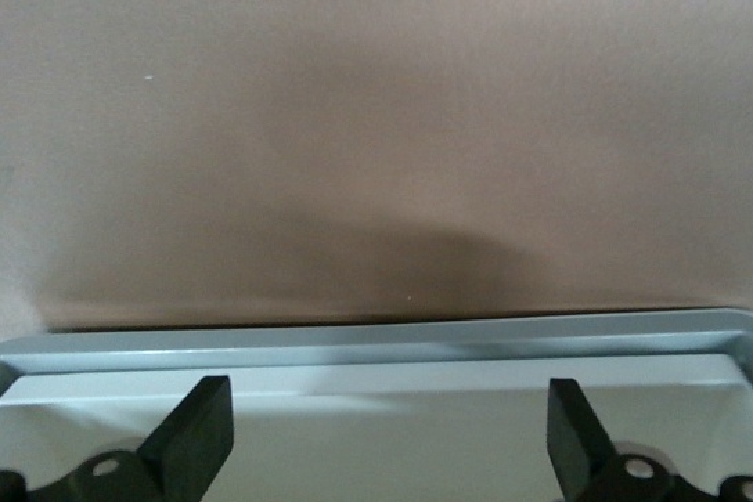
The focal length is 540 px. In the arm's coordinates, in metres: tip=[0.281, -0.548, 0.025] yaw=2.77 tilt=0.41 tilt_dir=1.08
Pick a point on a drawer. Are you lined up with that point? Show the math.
Drawer: at (392, 338)
Where the gripper would land: (394, 368)
Gap right in the image ≈ -0.002 m
Gap up in the image ≈ 0.005 m
Image right, in the arm's axes = (cos(yaw), sin(yaw)) = (cos(2.77), sin(2.77)) = (-0.932, 0.363)
Image up, in the arm's axes = (-sin(yaw), cos(yaw)) = (-0.363, -0.932)
Move = gap right × image right + gap up × image up = -0.002 × (-0.932, 0.363) + 0.005 × (-0.363, -0.932) = (0.000, -0.005) m
New position = tip + move = (0.281, -0.548) + (0.000, -0.005) = (0.281, -0.553) m
Distance to move = √(0.000² + (-0.005)²) = 0.005 m
Lined up (within 0.02 m)? 0.005 < 0.02, so yes
